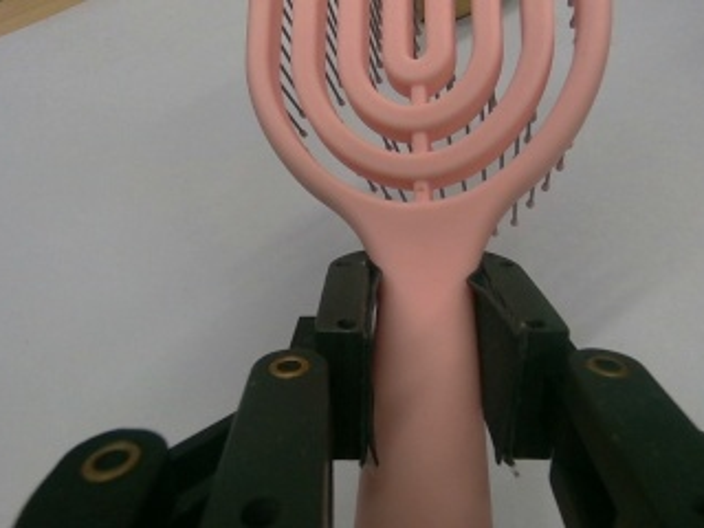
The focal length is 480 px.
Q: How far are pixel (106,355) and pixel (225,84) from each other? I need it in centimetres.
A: Just about 15 centimetres.
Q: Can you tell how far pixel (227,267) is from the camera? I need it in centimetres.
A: Its depth is about 20 centimetres.
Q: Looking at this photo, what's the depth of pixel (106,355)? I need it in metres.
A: It's roughly 0.19 metres from the lens.
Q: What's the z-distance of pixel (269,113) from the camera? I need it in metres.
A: Close to 0.09 metres.
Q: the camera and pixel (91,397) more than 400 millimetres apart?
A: no
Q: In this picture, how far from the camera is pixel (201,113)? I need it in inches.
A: Its depth is about 10 inches.
